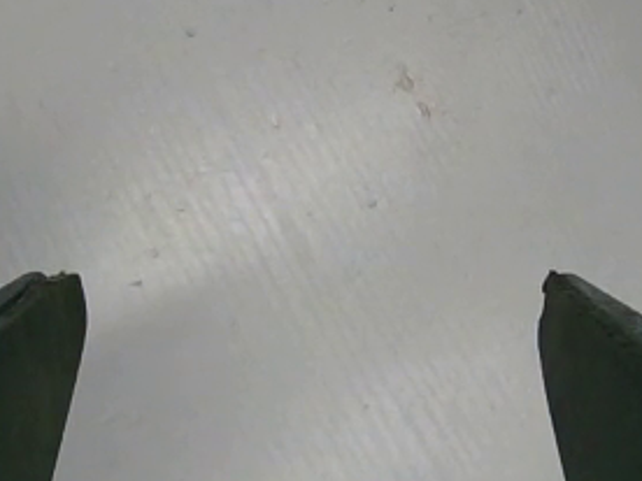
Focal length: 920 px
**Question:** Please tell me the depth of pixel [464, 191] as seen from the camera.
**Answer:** Somewhere near 34.6 centimetres.

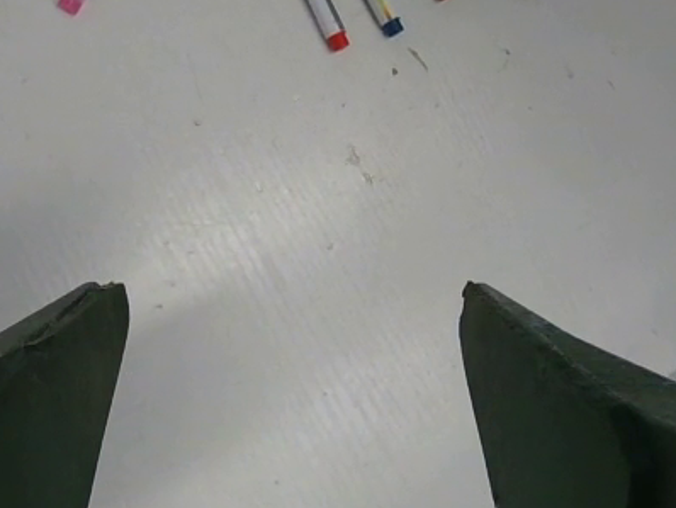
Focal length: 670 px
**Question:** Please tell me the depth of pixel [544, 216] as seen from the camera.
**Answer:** Somewhere near 38.3 centimetres.

